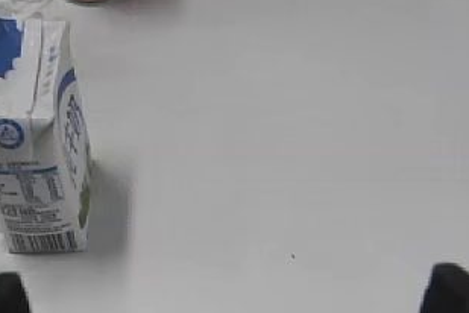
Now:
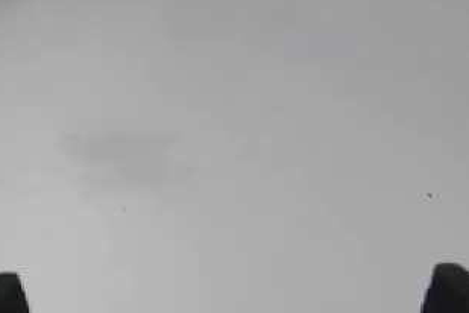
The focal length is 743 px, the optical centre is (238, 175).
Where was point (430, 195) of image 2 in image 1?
[294, 259]
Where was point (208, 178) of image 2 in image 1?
[87, 285]
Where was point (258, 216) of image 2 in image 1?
[140, 310]
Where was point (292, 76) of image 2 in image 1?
[150, 179]
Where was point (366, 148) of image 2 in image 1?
[229, 228]
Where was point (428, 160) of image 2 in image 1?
[287, 228]
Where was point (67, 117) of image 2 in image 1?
out of view
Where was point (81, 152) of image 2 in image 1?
out of view
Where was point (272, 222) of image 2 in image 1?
out of view
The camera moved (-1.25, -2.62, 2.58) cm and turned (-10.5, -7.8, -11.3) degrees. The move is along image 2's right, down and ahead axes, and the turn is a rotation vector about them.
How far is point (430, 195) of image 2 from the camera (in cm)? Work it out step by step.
Same point in image 1: (294, 259)
Lens distortion: small
Without the rotation = (294, 259) rotated by (10.5, 7.8, 11.3) degrees = (392, 143)
Parallax in y = 143 − 195 = -52 px
Pixels from centre = 143 − 175 = -32 px
Depth = (focal length × move down − pixels from centre × move ahead) / parallax = (743 × (-2.62) − (-32) × 2.58) / (-52) = (-1946.66 − (-82.56)) / (-52) = -1864.1 / (-52) = 35.8 cm
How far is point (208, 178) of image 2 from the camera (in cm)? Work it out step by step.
Same point in image 1: (87, 285)
Lens distortion: small
Without the rotation = (87, 285) rotated by (10.5, 7.8, 11.3) degrees = (186, 127)
Parallax in y = 127 − 178 = -51 px
Pixels from centre = 127 − 175 = -48 px
Depth = (focal length × move down − pixels from centre × move ahead) / parallax = (743 × (-2.62) − (-48) × 2.58) / (-51) = (-1946.66 − (-123.84)) / (-51) = -1822.82 / (-51) = 35.7 cm
